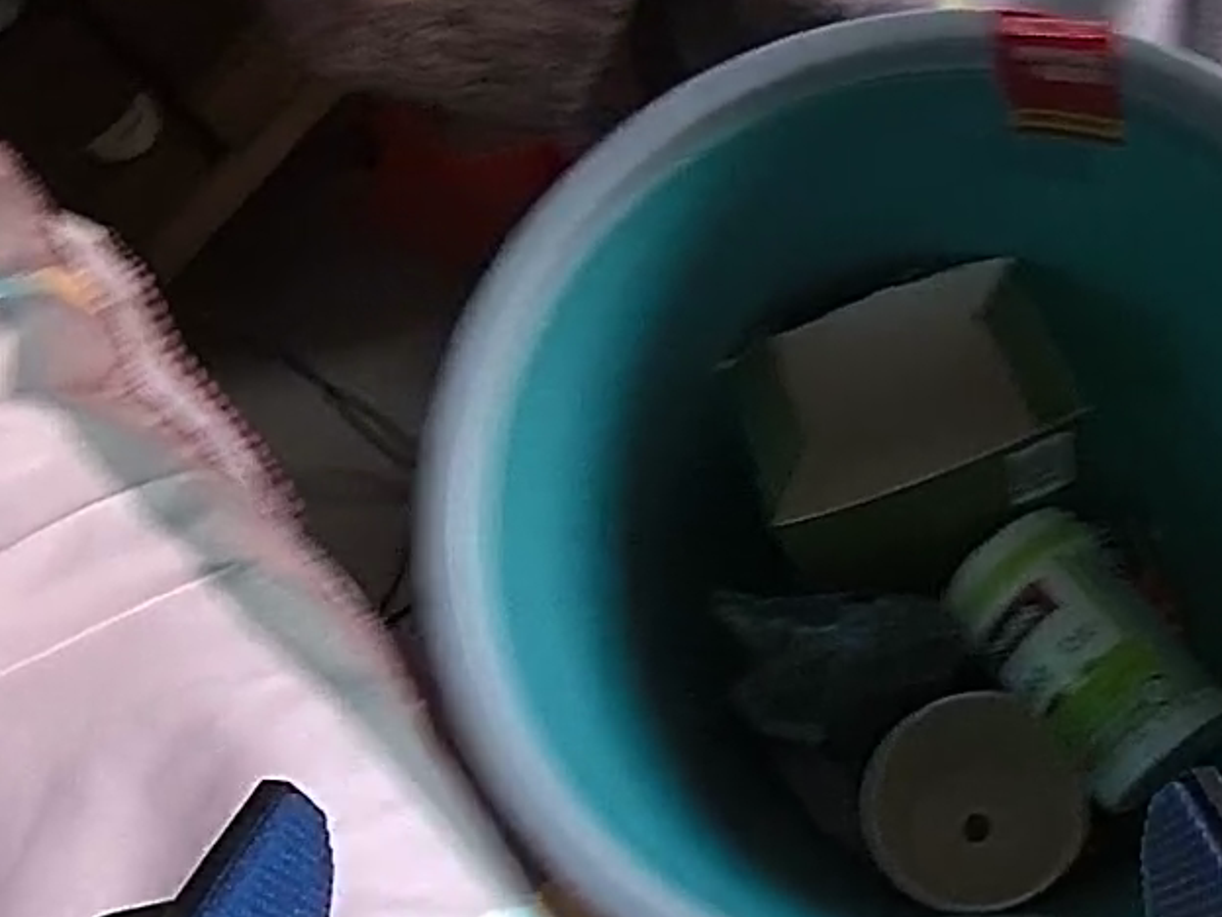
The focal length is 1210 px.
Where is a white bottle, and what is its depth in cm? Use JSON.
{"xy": [1081, 637], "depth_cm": 34.9}
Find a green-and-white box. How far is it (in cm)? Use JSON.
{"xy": [905, 408], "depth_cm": 35.1}
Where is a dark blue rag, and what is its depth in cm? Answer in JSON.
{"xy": [823, 657], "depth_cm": 38.0}
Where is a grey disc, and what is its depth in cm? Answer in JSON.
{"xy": [970, 798], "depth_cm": 37.8}
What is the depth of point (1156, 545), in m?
0.396
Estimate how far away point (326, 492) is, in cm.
72.1
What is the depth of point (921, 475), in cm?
34.4
